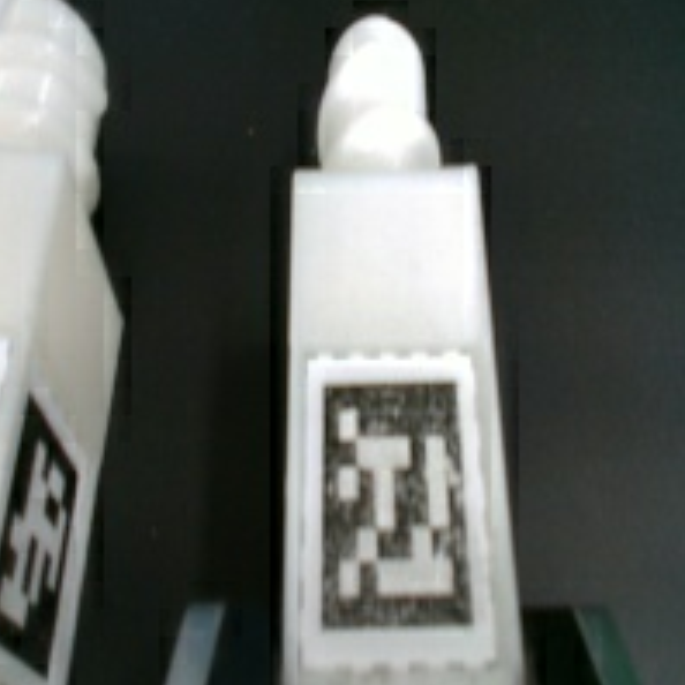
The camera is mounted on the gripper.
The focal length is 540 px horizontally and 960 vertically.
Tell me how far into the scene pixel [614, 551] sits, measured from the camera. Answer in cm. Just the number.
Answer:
10.4
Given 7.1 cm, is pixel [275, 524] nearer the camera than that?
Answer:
No
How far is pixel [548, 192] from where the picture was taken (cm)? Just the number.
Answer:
12.9
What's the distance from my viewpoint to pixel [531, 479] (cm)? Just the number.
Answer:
10.8
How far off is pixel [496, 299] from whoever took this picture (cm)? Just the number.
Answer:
11.9
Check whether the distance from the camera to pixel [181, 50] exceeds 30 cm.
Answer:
No
